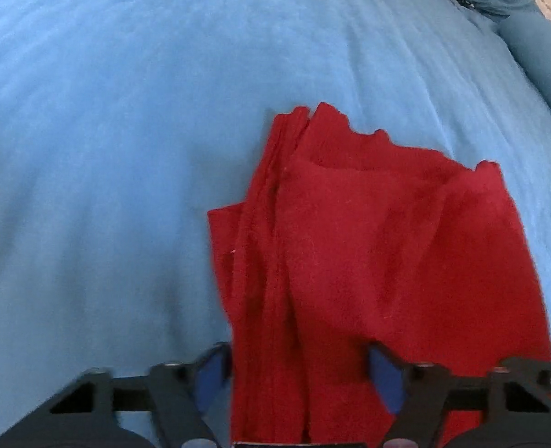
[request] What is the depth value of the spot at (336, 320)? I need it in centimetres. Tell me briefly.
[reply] Seen from the camera, the spot at (336, 320) lies at a depth of 14.4 cm.
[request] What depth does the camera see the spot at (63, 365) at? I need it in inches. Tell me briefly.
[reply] In camera coordinates, the spot at (63, 365) has a depth of 4.1 in.
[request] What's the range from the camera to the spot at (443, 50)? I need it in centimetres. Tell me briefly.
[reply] The spot at (443, 50) is at a depth of 42.1 cm.
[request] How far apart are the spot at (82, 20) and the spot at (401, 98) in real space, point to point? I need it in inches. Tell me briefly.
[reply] The spot at (82, 20) and the spot at (401, 98) are 11.0 in apart.
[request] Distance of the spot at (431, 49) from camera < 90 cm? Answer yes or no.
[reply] Yes.
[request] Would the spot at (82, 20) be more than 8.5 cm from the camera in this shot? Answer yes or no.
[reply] Yes.
